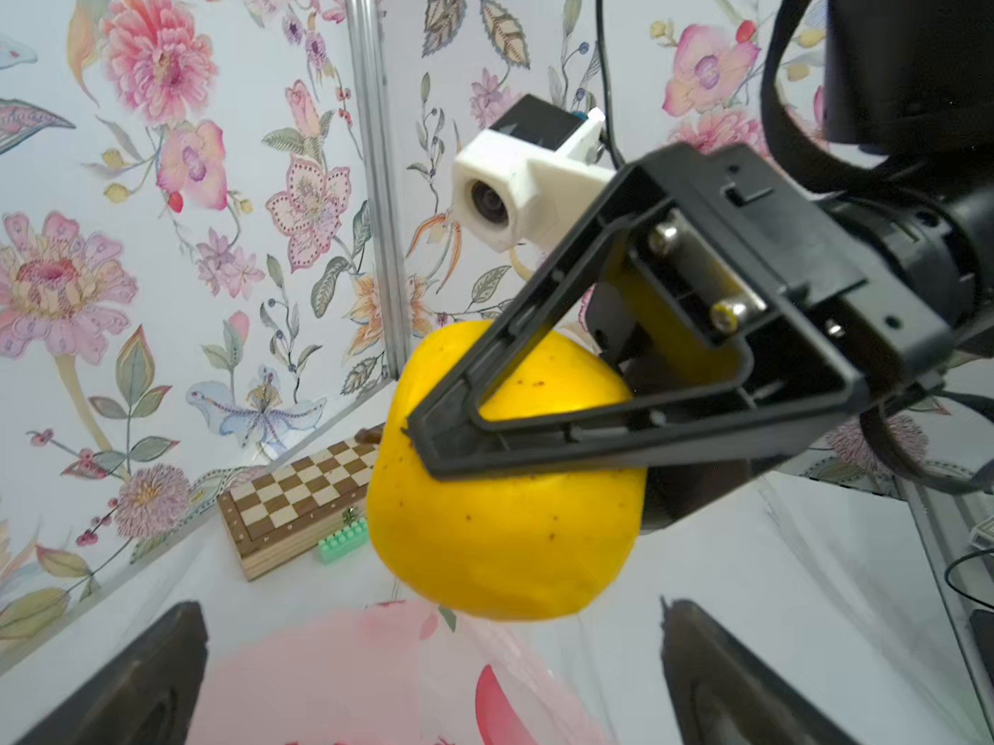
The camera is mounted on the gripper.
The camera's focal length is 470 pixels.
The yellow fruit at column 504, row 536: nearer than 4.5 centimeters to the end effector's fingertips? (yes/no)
Yes

